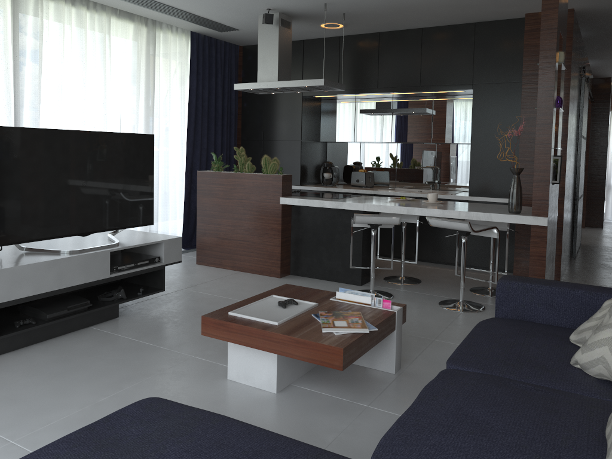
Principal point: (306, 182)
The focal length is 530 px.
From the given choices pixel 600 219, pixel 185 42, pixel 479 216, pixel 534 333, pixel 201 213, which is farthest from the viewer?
pixel 600 219

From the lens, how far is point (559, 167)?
4082 millimetres

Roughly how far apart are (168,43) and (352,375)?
14.4 ft

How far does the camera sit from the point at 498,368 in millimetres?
2191

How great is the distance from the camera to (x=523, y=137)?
5.10 meters

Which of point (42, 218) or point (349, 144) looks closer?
point (42, 218)

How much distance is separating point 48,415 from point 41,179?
4.96 feet

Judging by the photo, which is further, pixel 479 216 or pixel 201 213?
pixel 201 213

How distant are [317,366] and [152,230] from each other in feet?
11.4

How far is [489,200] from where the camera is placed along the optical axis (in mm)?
5383

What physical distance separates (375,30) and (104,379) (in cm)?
456

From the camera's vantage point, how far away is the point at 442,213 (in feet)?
13.4

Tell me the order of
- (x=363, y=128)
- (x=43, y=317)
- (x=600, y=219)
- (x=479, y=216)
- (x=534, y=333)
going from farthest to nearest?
(x=600, y=219), (x=363, y=128), (x=479, y=216), (x=43, y=317), (x=534, y=333)

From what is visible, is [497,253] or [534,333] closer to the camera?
[534,333]

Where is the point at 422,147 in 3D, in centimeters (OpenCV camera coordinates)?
(142, -43, 644)

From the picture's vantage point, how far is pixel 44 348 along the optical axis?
3080mm

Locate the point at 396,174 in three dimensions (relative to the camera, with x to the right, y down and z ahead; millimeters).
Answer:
(1135, -95, 6618)

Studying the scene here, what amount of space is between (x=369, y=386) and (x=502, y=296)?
35.3 inches

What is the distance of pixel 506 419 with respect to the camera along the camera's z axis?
5.67 feet

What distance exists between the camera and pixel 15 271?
9.70 ft

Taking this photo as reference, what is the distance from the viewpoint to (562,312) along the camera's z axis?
2772 mm

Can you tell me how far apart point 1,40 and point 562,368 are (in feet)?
15.2

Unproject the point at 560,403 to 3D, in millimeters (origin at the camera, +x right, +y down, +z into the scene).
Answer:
(901, 782, 1871)
